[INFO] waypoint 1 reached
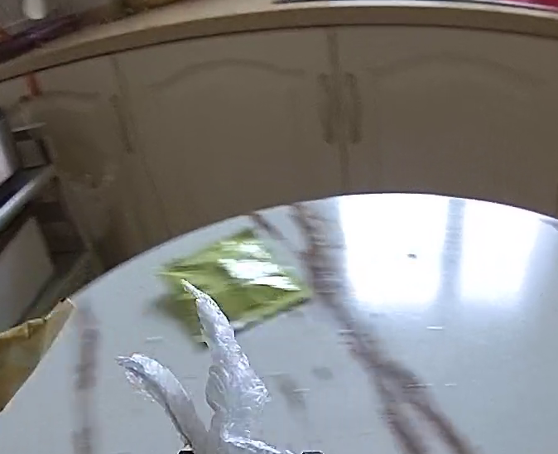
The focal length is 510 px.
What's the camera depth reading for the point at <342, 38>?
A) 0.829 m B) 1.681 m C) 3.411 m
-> A) 0.829 m
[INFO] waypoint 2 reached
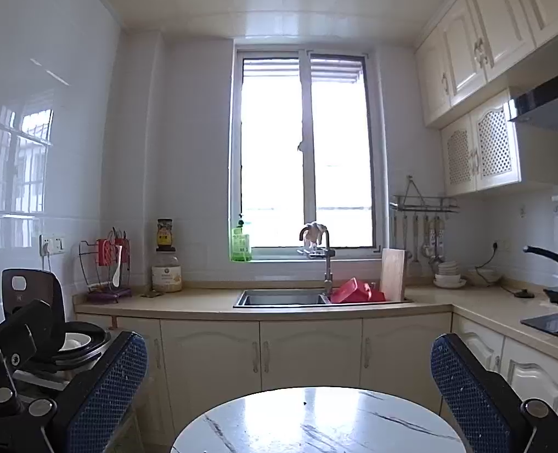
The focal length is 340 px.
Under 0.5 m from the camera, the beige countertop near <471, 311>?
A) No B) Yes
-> A) No
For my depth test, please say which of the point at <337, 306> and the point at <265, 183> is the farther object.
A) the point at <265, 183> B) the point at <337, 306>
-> A) the point at <265, 183>
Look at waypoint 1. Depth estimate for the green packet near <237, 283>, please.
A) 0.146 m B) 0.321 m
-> B) 0.321 m
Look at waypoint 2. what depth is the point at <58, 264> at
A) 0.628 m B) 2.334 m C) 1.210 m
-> C) 1.210 m
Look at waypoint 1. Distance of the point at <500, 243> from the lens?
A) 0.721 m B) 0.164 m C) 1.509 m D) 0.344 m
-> D) 0.344 m
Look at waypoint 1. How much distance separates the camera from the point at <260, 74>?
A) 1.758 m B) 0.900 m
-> B) 0.900 m
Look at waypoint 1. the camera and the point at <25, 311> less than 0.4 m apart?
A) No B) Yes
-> A) No
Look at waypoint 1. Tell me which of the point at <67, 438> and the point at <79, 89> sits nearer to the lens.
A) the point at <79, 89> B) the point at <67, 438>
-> B) the point at <67, 438>
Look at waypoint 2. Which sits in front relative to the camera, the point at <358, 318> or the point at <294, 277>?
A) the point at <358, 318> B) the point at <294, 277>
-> A) the point at <358, 318>
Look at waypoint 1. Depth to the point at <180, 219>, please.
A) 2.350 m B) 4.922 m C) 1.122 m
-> C) 1.122 m
